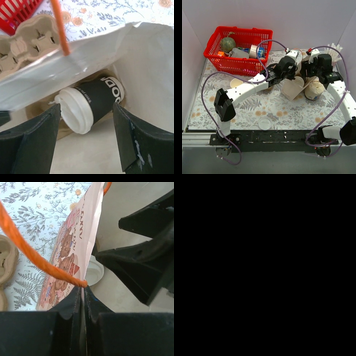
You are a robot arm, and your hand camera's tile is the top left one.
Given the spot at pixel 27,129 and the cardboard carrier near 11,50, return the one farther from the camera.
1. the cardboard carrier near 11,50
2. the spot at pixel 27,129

1.

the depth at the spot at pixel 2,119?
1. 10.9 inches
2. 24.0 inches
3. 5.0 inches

3.

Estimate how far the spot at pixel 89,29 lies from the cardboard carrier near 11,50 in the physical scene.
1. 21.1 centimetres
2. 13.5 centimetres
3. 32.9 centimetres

1.

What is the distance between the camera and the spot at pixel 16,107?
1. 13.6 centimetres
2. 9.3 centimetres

1.

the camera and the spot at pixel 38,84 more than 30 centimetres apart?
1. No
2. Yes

1.

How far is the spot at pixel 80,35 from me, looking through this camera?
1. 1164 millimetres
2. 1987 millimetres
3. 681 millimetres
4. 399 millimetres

4.

